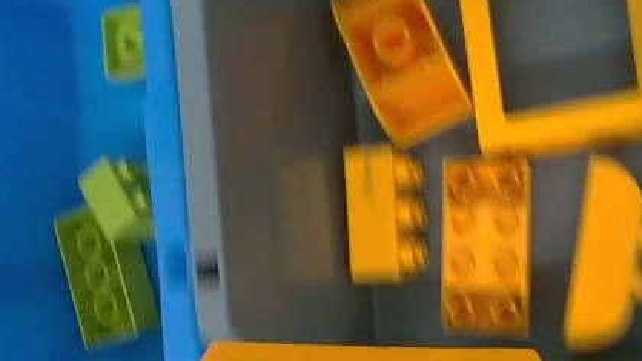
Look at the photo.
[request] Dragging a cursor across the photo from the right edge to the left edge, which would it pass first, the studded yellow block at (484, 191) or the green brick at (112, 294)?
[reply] The studded yellow block
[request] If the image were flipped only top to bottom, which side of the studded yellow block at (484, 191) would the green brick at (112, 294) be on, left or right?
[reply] Left
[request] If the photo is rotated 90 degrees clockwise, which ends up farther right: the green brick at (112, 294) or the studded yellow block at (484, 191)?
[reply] The studded yellow block
